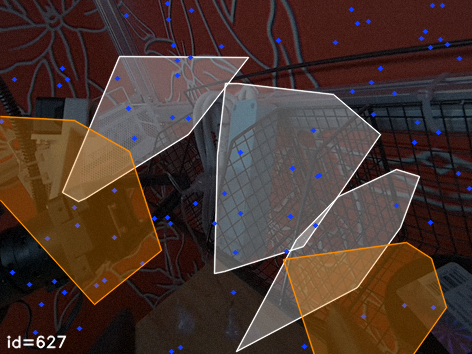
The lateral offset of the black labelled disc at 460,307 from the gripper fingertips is 0.143 meters to the right.
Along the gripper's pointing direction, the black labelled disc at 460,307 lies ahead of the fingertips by 0.077 meters.
